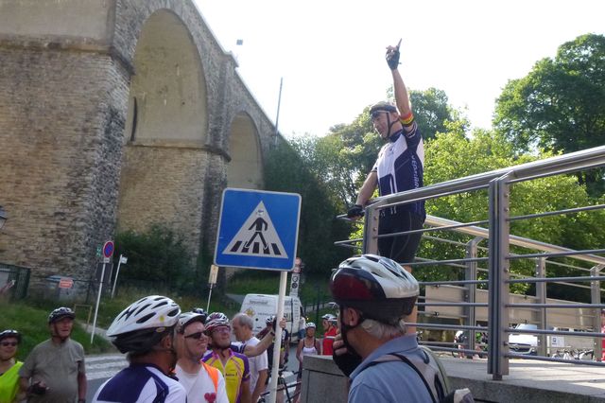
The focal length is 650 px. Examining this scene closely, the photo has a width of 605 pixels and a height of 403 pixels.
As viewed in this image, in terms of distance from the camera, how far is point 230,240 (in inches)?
228

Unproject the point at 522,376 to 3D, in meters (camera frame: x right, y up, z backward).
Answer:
(1.22, -0.97, -3.63)

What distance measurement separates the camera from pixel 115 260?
92.3ft

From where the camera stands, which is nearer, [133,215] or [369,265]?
[369,265]

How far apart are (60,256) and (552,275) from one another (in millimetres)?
18493

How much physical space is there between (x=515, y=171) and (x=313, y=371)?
1930 millimetres

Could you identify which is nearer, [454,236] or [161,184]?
[454,236]

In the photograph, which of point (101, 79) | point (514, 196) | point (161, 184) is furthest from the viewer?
point (161, 184)

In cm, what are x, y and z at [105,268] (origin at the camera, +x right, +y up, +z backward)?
(-578, -195, -1919)

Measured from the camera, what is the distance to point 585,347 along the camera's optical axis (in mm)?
7828

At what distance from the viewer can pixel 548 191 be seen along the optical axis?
2802cm

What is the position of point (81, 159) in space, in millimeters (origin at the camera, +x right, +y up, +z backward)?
(-7137, 1360, -21156)

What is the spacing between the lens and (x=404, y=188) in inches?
178

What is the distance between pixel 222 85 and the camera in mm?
33469

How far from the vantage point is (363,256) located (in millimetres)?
2203

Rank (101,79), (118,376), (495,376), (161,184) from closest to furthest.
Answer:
(118,376) < (495,376) < (101,79) < (161,184)

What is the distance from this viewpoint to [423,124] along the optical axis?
4594 centimetres

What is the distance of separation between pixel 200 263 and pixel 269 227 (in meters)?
26.5

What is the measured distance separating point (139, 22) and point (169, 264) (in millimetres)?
10892

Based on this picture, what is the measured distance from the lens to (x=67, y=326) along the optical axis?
20.5 feet

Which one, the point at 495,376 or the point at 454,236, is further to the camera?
the point at 454,236

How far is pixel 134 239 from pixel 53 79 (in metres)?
9.67

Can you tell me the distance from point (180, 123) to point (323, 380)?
93.0 feet
